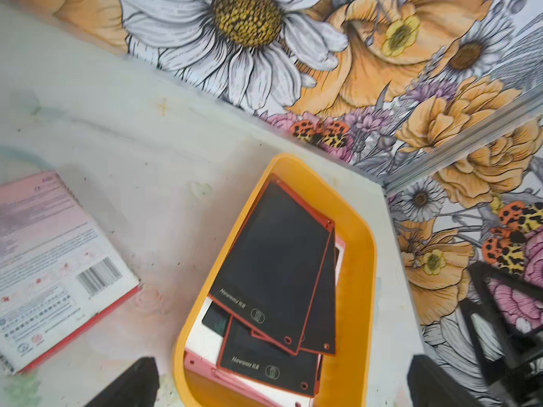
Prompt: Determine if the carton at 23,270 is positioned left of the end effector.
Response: yes

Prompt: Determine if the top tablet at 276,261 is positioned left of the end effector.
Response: yes

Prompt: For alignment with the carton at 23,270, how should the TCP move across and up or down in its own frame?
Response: left 8.4 inches and down 1.5 inches

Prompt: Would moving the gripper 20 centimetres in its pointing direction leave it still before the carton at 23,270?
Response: no

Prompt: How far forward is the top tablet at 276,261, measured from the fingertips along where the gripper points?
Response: 10.3 inches

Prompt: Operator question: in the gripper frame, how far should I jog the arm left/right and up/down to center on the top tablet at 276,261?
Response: left 0.6 inches and down 5.3 inches

